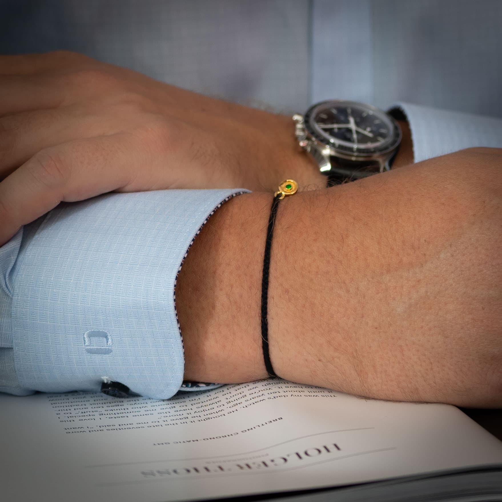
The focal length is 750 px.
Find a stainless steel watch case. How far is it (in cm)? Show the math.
Pixel: (339, 152)
Opposite edges: (294, 133), (395, 152)
Span in pixels = sqrt((395 - 294)^2 + (152 - 133)^2) = 103 px
Real span ≈ 4.4 cm
Distance = focal length * real span / span in pixels = 750 * 4.4 / 103 = 32.0 cm
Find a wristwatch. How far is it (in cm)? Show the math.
Pixel: (348, 138)
Opposite edges: (295, 128), (397, 148)
Span in pixels = sqrt((397 - 295)^2 + (148 - 128)^2) = 104 px
Real span ≈ 4.5 cm
Distance = focal length * real span / span in pixels = 750 * 4.5 / 104 = 32.5 cm
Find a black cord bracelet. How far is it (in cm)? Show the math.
Pixel: (278, 196)
Opposite edges: (269, 375), (284, 181)
Span in pixels = sqrt((284 - 269)^2 + (375 - 181)^2) = 195 px
Real span ≈ 6.4 cm
Distance = focal length * real span / span in pixels = 750 * 6.4 / 195 = 24.6 cm
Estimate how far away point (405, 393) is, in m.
0.236
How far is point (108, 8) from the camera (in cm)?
40.4
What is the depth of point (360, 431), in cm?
22.1
